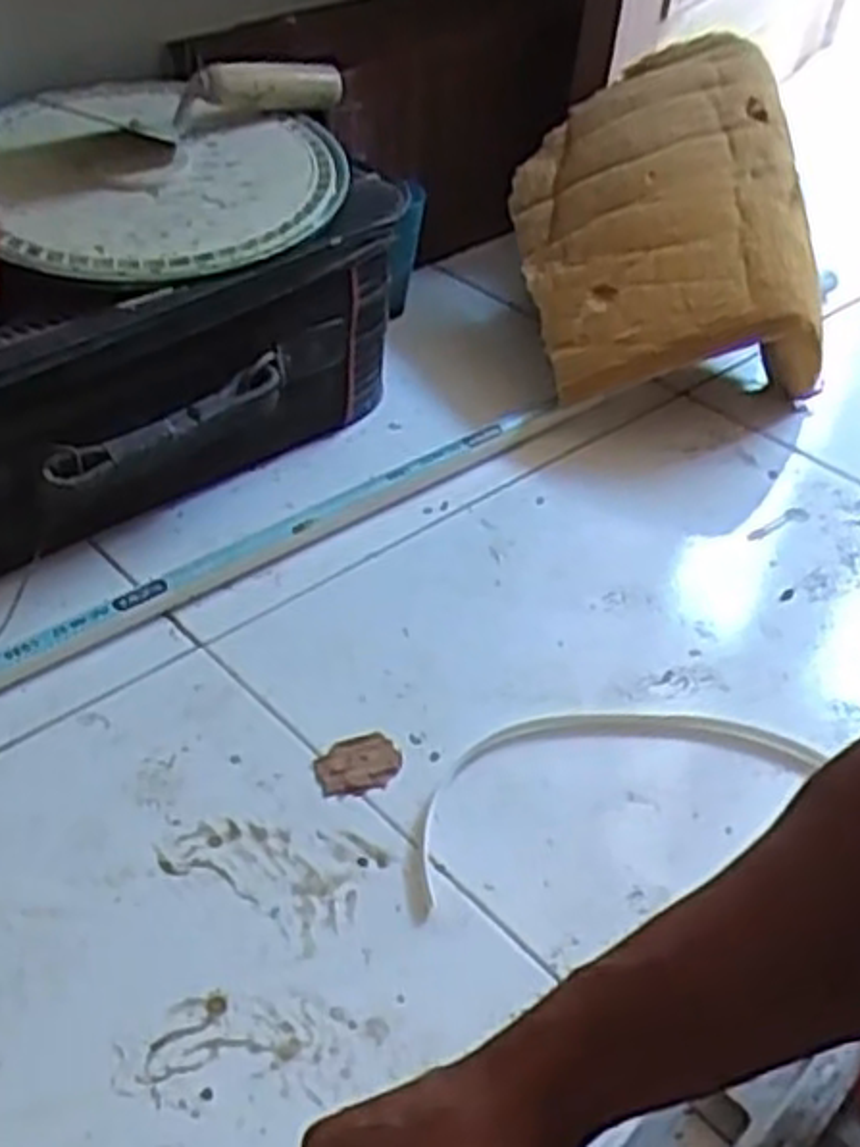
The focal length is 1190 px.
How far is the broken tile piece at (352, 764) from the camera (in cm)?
68.6
